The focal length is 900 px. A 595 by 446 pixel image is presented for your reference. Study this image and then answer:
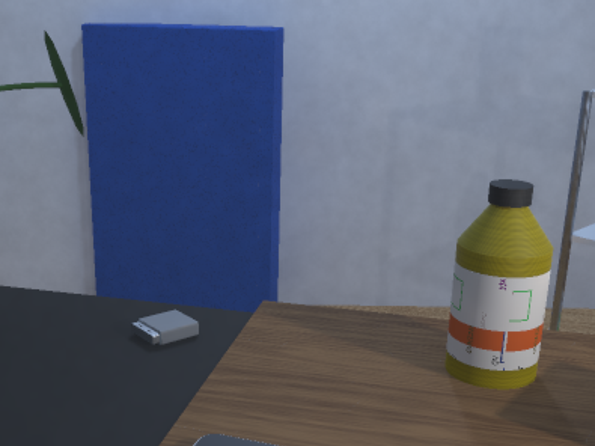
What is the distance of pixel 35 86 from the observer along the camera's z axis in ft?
2.023

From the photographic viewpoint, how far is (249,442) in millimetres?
547

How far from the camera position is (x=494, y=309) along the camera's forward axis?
2.083ft

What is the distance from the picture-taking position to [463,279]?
647 mm

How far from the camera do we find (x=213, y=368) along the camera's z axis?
0.672 m

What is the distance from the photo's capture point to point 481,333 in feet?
2.110
